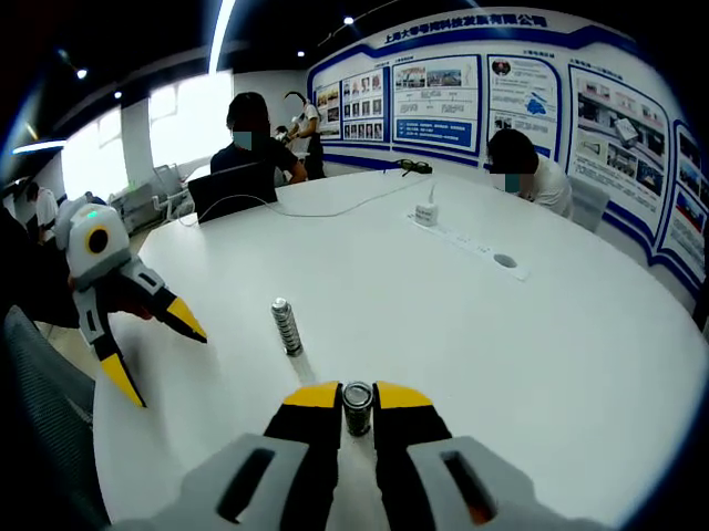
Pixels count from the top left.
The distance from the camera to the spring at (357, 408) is 10.2cm.
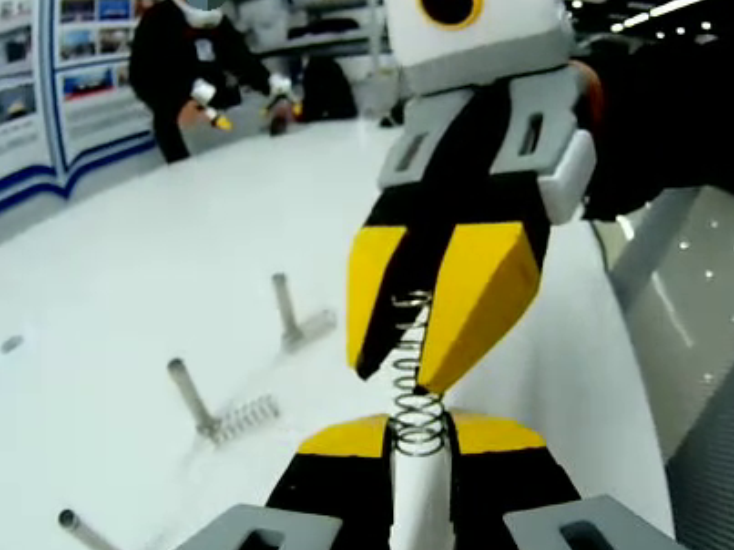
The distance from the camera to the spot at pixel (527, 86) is 13.1cm.
